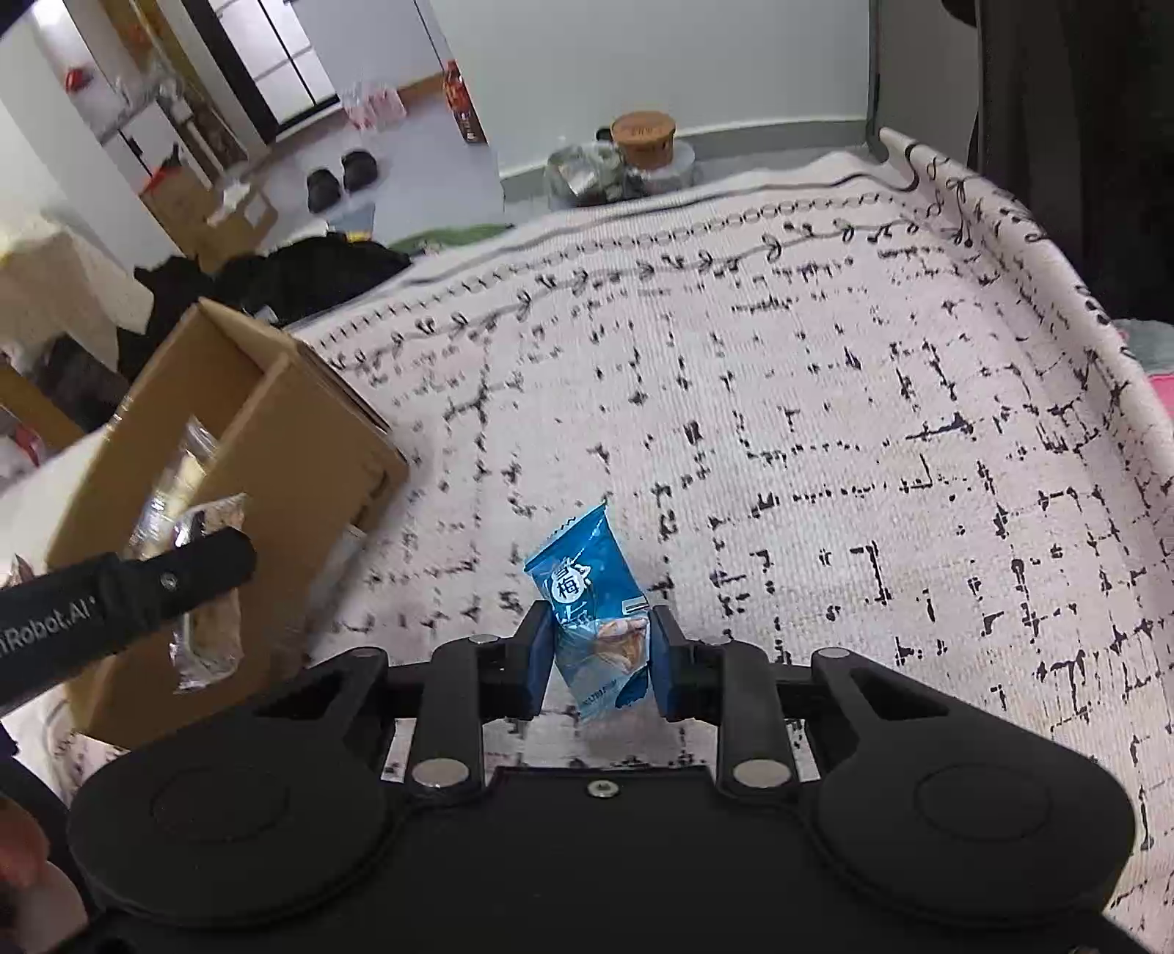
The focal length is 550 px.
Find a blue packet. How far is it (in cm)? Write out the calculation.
Pixel: (580, 571)
Opposite edges: (557, 531), (632, 701)
Size in the image = sqrt((632 - 557)^2 + (701 - 531)^2) = 186 px
Actual size: about 4.9 cm
Distance from the camera = focal length * actual size / size in the image = 550 * 4.9 / 186 = 14.5 cm
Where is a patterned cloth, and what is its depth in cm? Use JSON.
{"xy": [850, 409], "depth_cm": 21.4}
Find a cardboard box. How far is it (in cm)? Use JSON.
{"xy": [312, 455], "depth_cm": 20.6}
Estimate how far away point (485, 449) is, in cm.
25.4
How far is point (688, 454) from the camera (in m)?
0.22
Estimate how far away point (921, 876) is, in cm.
3.5
